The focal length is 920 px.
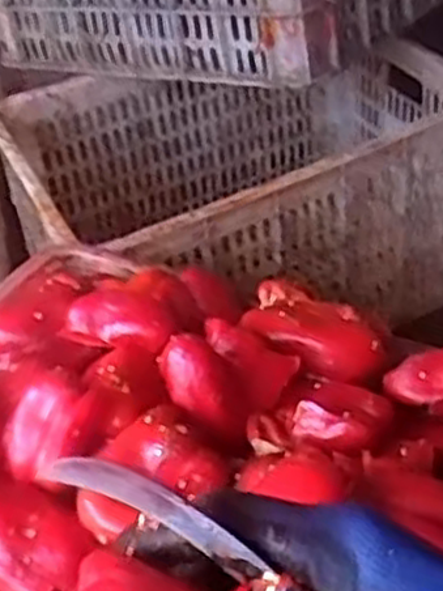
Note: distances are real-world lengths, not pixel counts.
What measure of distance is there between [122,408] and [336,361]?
0.520 feet

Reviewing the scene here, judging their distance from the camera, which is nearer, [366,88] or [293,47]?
[293,47]

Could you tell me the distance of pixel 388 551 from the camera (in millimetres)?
312

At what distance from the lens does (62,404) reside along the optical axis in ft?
2.01

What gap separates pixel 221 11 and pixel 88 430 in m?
0.56

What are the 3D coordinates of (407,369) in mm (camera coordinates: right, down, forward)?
(134, 53, 657)

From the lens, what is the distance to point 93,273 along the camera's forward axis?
0.87 m

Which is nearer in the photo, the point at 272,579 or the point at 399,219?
the point at 272,579

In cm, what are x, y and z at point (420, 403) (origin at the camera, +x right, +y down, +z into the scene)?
(14.2, 7.7, 65.4)

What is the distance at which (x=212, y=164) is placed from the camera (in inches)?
53.97

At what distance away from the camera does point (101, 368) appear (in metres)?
0.66

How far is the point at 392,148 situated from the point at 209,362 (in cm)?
48.8

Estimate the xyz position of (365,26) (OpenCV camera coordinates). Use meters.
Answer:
(0.166, -0.310, 1.051)

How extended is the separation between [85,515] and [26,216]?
0.66 m

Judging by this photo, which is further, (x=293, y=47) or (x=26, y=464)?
(x=293, y=47)

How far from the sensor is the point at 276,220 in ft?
3.23

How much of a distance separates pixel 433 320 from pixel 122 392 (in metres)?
0.67

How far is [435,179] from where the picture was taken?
1101mm

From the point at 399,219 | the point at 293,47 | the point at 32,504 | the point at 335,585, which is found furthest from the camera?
the point at 399,219

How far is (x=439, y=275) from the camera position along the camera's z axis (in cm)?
121.5

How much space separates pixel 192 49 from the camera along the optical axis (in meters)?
1.06

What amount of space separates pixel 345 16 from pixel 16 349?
53.7 centimetres

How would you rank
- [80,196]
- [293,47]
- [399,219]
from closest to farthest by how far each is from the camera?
[293,47], [399,219], [80,196]
